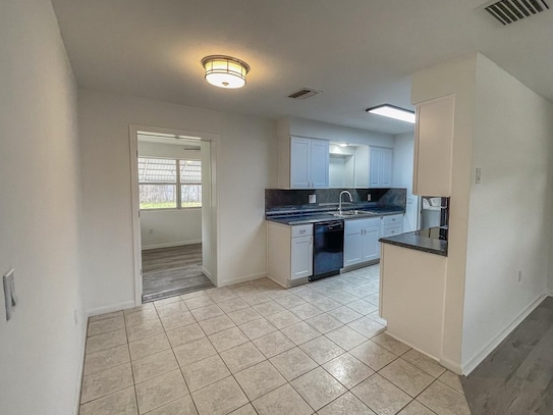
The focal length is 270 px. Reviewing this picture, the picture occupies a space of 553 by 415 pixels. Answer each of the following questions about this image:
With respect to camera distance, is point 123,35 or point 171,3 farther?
point 123,35

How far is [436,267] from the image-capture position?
2.22m

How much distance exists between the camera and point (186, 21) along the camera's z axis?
168cm

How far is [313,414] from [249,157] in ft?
10.2

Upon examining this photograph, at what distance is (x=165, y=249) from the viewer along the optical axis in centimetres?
619

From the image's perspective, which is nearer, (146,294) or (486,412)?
(486,412)

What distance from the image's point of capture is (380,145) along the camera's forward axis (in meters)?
5.17

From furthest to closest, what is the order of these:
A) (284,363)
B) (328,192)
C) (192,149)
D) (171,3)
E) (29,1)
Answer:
(192,149) > (328,192) > (284,363) > (171,3) > (29,1)

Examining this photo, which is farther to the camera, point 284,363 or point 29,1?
point 284,363

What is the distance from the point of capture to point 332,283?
3995 mm

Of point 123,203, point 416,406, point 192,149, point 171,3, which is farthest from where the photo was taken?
point 192,149

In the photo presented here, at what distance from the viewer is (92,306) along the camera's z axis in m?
3.17

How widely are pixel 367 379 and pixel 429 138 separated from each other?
198cm

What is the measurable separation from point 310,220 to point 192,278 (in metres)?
2.01

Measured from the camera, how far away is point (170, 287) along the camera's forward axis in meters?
4.00

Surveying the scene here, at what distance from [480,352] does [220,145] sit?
3.59 m

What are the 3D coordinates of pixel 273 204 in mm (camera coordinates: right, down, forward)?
(-33, -59, 4405)

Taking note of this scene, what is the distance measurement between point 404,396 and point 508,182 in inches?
80.2

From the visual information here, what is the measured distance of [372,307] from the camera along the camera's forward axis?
3.22m

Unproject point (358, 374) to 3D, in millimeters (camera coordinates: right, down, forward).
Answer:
(650, 1295, 2135)

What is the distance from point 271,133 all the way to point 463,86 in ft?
8.90

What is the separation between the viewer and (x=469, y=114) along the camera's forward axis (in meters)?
1.91

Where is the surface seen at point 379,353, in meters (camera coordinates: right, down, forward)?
(0.91, 1.28, 2.40)
